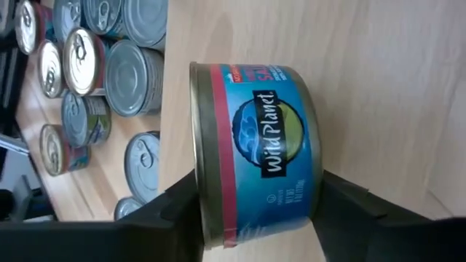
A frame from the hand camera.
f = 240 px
From the lens, the blue-labelled tin at (255,153) is about 8.0 cm away.
On the wrist cam picture, the blue-labelled tin at (255,153) is away from where the fingers aim, vertically, by 2.1 cm up.
The left/right displacement of the blue-labelled tin at (255,153) relative to the tool tip is 0.4 cm left.
